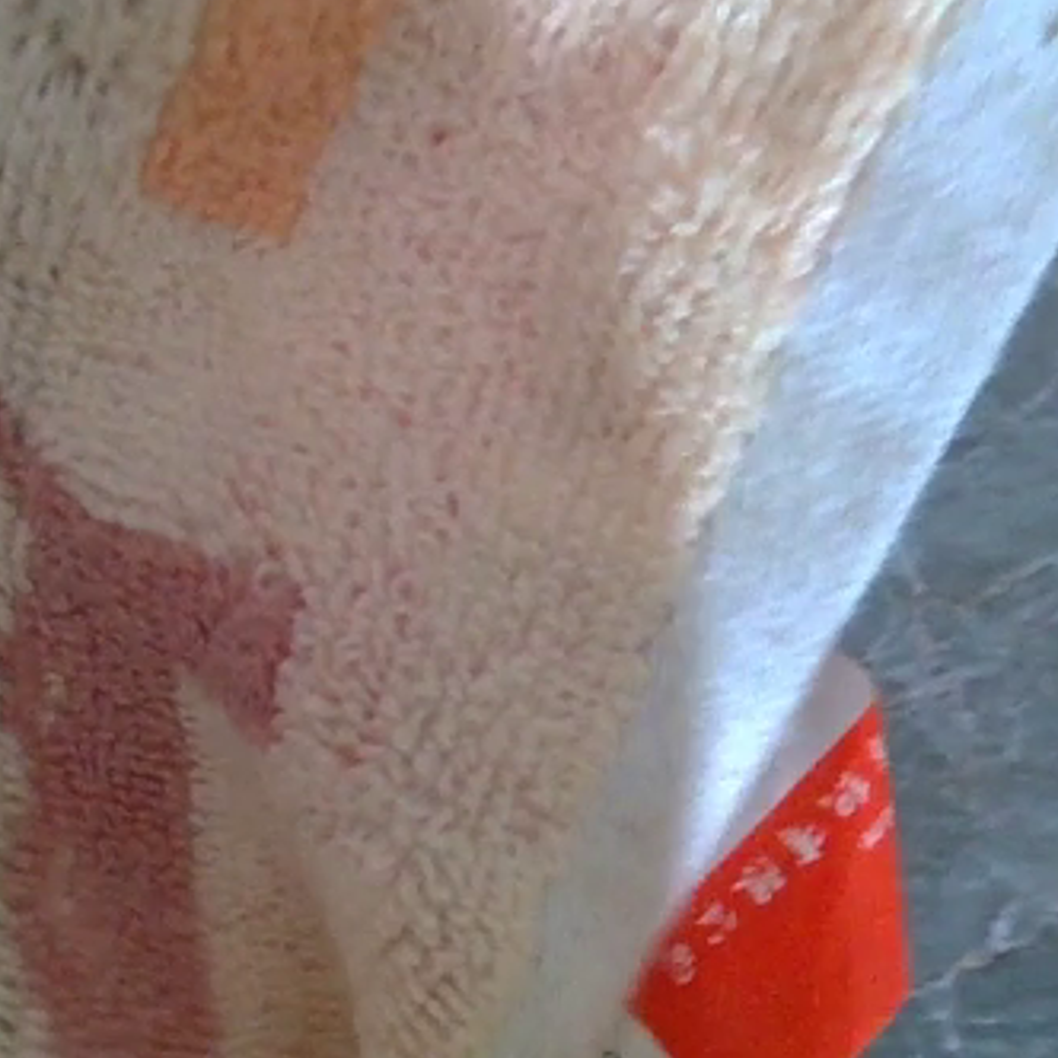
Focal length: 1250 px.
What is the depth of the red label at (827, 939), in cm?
9.2
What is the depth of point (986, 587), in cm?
8.3
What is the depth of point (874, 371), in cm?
8.0
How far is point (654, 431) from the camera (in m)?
0.079
